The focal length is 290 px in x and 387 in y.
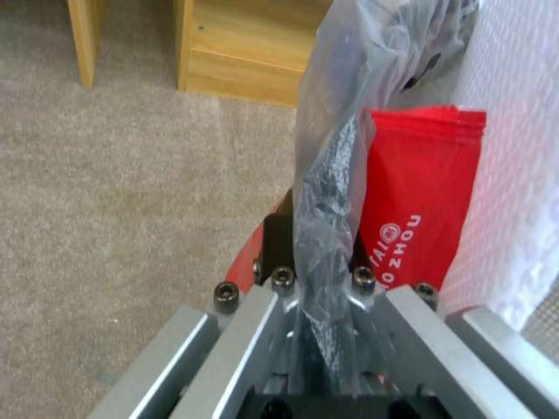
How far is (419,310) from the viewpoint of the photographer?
76 mm

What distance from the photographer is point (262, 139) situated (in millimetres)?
705

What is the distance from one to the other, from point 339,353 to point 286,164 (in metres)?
0.62

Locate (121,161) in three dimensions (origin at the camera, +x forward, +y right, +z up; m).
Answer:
(0.541, -0.302, 0.068)

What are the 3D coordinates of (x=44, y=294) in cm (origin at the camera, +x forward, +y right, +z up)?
(40.5, -33.7, -9.3)

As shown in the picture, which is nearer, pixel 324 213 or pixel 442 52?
pixel 324 213

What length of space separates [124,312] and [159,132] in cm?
29.5

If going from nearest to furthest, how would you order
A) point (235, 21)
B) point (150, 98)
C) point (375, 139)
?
1. point (375, 139)
2. point (150, 98)
3. point (235, 21)

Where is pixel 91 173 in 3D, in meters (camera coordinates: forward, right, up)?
(0.510, -0.339, 0.048)

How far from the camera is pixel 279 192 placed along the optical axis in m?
0.65

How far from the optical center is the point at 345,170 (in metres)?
0.10

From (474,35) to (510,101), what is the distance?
0.04m

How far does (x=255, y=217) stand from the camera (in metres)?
0.59

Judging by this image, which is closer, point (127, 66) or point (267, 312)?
point (267, 312)

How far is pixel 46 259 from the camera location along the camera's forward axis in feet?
1.39

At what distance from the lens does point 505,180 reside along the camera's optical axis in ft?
0.33

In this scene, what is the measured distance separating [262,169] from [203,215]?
171 mm

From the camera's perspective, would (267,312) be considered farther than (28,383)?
No

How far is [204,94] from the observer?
69.9 cm

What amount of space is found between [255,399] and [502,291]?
89mm

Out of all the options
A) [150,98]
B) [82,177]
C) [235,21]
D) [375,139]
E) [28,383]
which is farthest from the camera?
[235,21]

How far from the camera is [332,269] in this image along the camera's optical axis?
9.3 centimetres

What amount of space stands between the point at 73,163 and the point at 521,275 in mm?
614
